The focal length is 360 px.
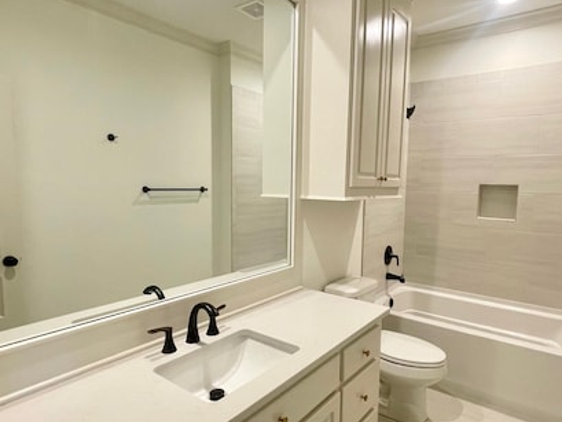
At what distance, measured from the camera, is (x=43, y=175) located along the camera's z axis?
1.59 m

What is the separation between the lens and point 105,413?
911mm

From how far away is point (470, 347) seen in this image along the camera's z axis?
7.09 feet

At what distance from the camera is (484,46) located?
2636mm

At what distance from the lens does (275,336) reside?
1345 millimetres

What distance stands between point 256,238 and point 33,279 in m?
0.93

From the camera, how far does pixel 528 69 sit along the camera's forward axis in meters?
2.46

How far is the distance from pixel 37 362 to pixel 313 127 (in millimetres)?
1401

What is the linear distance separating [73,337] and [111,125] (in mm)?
1083

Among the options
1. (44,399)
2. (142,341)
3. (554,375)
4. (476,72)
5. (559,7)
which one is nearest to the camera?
(44,399)

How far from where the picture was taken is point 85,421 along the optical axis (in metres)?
0.88

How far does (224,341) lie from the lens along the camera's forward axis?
4.43 ft

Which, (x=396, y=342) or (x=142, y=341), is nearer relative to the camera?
(x=142, y=341)

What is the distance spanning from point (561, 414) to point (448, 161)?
1842 mm

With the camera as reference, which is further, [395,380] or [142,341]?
[395,380]

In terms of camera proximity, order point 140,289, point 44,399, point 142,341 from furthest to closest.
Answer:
point 140,289, point 142,341, point 44,399

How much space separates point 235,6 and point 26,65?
0.91 metres

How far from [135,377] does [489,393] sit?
212cm

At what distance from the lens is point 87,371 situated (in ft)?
3.63

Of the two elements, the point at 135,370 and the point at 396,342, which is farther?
the point at 396,342

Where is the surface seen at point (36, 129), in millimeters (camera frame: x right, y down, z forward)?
(-1010, -332, 1600)

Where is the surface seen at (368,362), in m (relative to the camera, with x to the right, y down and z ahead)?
(0.39, 0.67, 1.52)

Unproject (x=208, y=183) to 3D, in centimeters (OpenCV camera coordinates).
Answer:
(-38, -14, 197)
